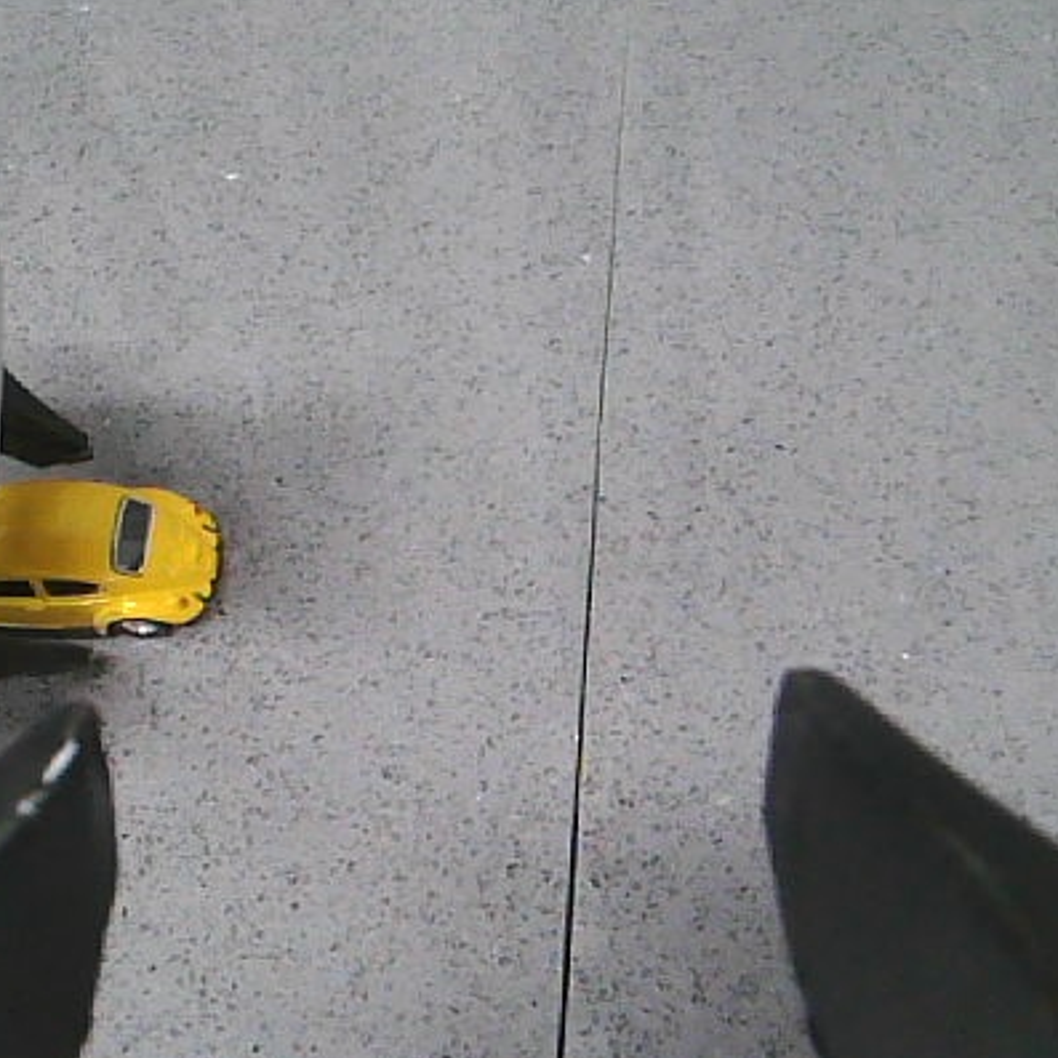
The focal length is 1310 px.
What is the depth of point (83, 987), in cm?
10.2
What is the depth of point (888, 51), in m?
0.529
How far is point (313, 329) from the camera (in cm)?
48.6
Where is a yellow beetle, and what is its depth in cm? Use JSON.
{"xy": [65, 558], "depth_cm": 40.5}
